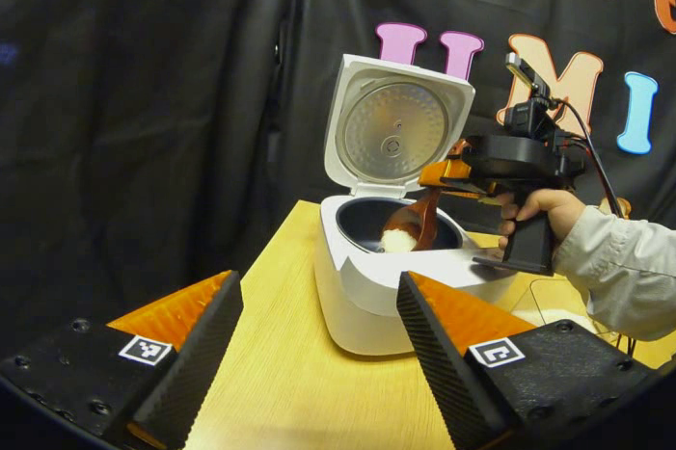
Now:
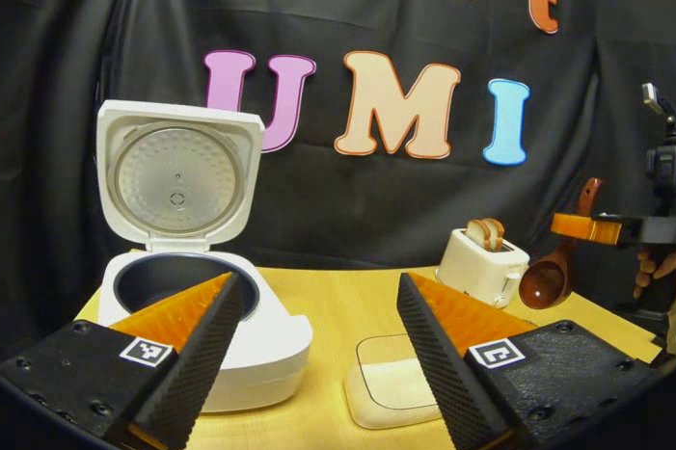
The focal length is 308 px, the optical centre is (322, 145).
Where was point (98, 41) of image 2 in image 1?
[278, 7]
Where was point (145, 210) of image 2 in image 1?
[362, 156]
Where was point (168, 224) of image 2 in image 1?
[377, 170]
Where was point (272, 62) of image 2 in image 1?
[443, 37]
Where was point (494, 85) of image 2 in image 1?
[629, 77]
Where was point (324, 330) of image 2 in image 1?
hidden
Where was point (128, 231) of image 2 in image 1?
[341, 175]
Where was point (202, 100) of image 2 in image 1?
hidden
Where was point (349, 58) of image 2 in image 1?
[513, 40]
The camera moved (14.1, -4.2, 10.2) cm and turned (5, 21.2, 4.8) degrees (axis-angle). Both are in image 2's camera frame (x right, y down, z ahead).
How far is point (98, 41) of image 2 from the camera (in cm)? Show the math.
Same point in image 1: (278, 7)
Lens distortion: too large to triangulate
Estimated depth: about 58.1 cm
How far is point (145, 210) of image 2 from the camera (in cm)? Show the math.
Same point in image 1: (362, 156)
Lens distortion: too large to triangulate
Estimated depth: about 39.0 cm
